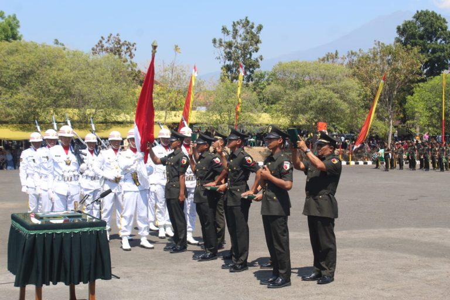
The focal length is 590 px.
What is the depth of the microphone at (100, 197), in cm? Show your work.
Edge pixels: (86, 206), (111, 189)
Physical span across the view ≈ 38.0 cm
Span in pixels = sqrt((111 - 86)^2 + (206 - 189)^2) = 30 px
Depth = focal length * physical span / span in pixels = 590 * 38.0 / 30 = 747.3 cm
